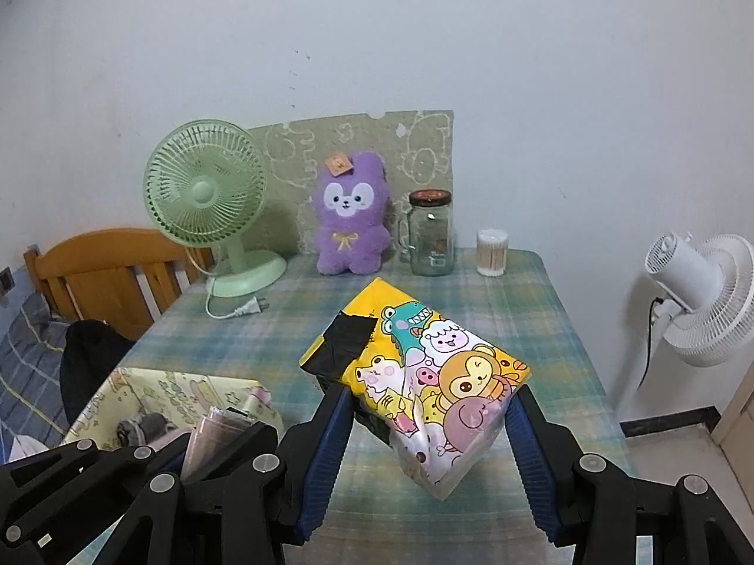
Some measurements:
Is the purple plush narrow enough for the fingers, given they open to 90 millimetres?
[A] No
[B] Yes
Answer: A
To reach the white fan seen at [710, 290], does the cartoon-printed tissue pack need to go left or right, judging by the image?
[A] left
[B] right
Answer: B
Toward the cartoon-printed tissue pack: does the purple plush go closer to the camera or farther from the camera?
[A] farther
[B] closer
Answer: B
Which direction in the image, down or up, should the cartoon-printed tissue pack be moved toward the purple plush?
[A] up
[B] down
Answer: A
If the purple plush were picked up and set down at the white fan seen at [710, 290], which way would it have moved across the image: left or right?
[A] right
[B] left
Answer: A
